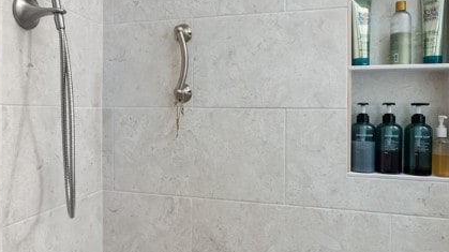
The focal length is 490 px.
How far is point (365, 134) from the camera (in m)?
1.463
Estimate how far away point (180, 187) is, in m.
1.641
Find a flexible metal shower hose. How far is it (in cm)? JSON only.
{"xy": [64, 80], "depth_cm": 127.6}
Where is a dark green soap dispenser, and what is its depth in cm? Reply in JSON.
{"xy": [418, 144], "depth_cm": 141.9}
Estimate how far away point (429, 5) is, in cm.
140.7
